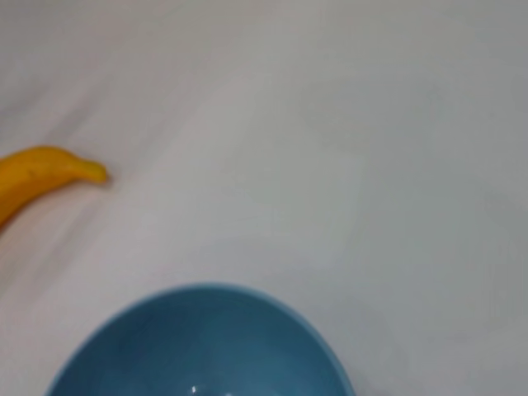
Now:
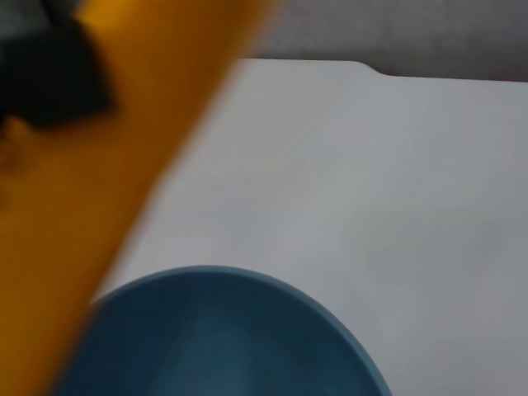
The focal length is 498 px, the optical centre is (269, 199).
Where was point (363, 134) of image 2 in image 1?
[260, 17]
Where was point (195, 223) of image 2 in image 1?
[85, 105]
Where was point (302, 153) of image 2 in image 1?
[198, 35]
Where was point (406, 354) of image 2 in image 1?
[269, 231]
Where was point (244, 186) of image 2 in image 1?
[138, 69]
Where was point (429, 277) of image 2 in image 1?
[299, 164]
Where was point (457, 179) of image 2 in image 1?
[340, 70]
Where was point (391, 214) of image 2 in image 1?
[275, 104]
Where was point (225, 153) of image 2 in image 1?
[120, 30]
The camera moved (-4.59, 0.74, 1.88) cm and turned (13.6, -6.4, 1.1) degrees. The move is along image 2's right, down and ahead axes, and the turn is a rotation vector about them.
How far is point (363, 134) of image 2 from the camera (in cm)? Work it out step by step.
Match in image 1: (260, 17)
Lens distortion: small
With the camera's turn undone = (260, 17) rotated by (-13.6, 6.4, -1.1) degrees = (313, 142)
Disparity in x = 313 - 363 = -50 px
Pixels from centre = 313 - 269 = 44 px
Depth = (focal length * move right - pixels from centre * move ahead) / disparity = (498 * (-4.59) - 44 * 1.88) / (-50) = (-2285.82 - 82.72) / (-50) = -2368.54 / (-50) = 47.4 cm
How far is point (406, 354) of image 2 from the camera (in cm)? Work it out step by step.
Match in image 1: (269, 231)
Lens distortion: small
With the camera's turn undone = (269, 231) rotated by (-13.6, 6.4, -1.1) degrees = (328, 354)
Disparity in x = 328 - 406 = -78 px
Pixels from centre = 328 - 269 = 59 px
Depth = (focal length * move right - pixels from centre * move ahead) / disparity = (498 * (-4.59) - 59 * 1.88) / (-78) = (-2285.82 - 110.92) / (-78) = -2396.74 / (-78) = 30.7 cm
